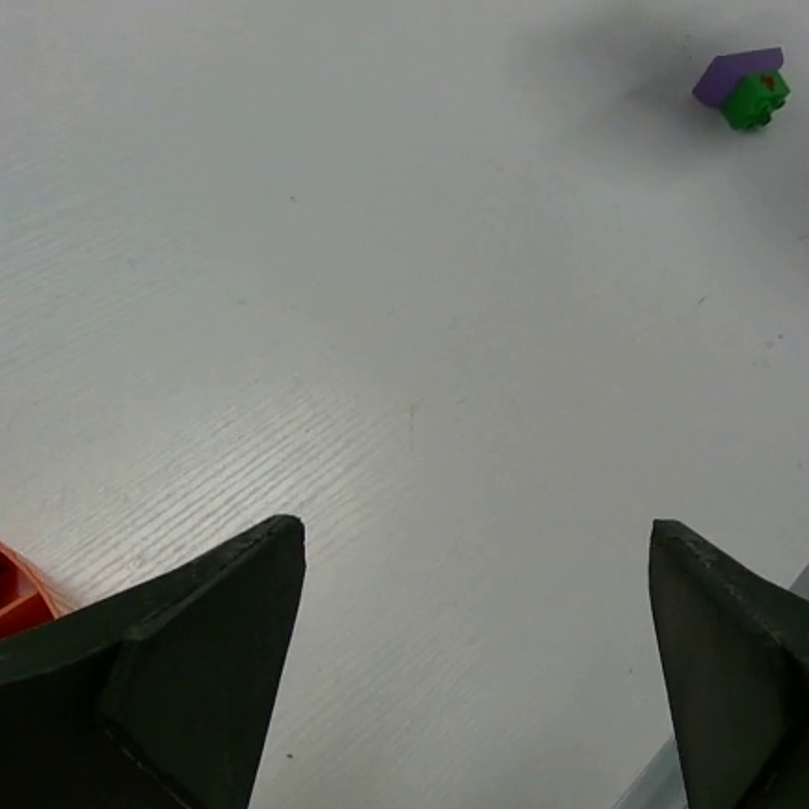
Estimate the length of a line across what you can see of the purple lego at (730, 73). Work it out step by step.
Physical span ≈ 5.9 cm
Edges: (697, 96), (770, 48)
Apparent span = √((770 − 697)² + (96 − 48)²) = 87 px
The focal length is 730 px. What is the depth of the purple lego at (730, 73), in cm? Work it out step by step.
Depth = focal length × physical span ÷ apparent span = 730 × 5.9 ÷ 87 = 49.5 cm
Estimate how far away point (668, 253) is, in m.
0.466
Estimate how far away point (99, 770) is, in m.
0.076
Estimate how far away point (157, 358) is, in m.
0.345
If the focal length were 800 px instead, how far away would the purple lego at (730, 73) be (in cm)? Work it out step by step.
Depth = focal length × physical span ÷ apparent span = 800 × 5.9 ÷ 87 = 54.3 cm
